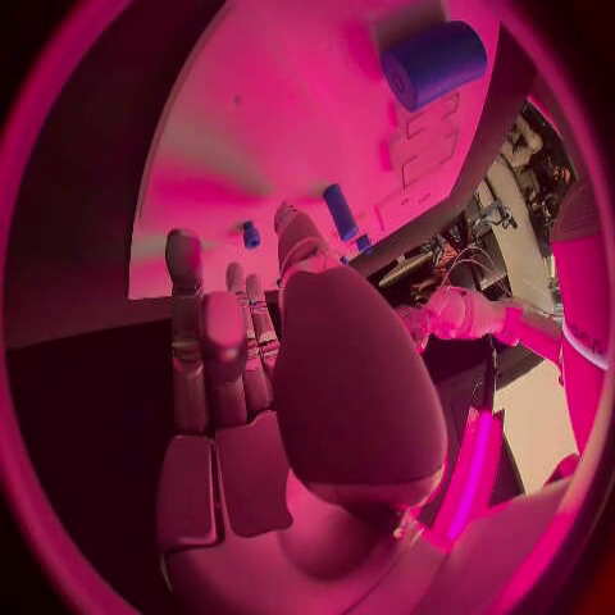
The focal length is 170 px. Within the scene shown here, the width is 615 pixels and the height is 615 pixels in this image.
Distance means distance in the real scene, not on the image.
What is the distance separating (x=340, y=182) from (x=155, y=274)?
0.596 ft

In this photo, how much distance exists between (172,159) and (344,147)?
4.42 inches

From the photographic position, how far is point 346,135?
9.6cm

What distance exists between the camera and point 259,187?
0.108 metres

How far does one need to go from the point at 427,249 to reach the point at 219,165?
1.661m

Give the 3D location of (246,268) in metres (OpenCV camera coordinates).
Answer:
(-0.067, -0.036, 0.200)

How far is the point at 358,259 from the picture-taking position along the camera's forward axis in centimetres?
43.0

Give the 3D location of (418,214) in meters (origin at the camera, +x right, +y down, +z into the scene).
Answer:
(0.235, -0.149, 0.286)

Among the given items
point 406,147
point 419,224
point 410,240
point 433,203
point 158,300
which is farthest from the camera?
point 410,240

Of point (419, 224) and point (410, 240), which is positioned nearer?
point (419, 224)

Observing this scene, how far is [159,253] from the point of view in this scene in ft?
0.354

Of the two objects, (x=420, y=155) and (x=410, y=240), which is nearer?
(x=420, y=155)

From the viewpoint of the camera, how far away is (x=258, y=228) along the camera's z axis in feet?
0.467

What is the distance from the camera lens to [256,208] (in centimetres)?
12.3

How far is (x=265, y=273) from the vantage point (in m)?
0.240

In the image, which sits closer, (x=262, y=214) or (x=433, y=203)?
(x=262, y=214)

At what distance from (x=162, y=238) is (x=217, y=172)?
0.059 meters

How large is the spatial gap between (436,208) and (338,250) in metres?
0.258

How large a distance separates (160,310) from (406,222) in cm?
45.1

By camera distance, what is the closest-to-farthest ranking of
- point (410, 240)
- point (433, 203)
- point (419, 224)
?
point (433, 203) < point (419, 224) < point (410, 240)

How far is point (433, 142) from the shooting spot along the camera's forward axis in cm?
10.1

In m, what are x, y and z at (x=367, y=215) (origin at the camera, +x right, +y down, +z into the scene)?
(0.089, -0.099, 0.216)

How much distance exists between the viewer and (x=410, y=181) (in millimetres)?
141
